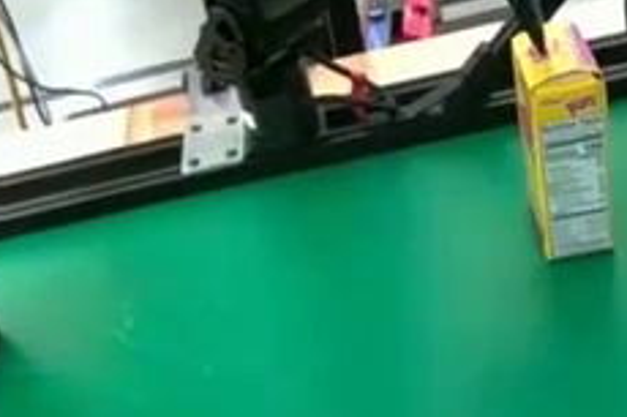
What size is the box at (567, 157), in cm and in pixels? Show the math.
True size ≈ 14.2 cm
Edge pixels: (554, 22), (577, 255)
Apparent size = √((577 - 554)² + (255 - 22)²) = 234 px
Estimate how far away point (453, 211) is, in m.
0.627
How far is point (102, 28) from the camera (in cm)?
319.7
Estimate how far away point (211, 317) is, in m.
0.585
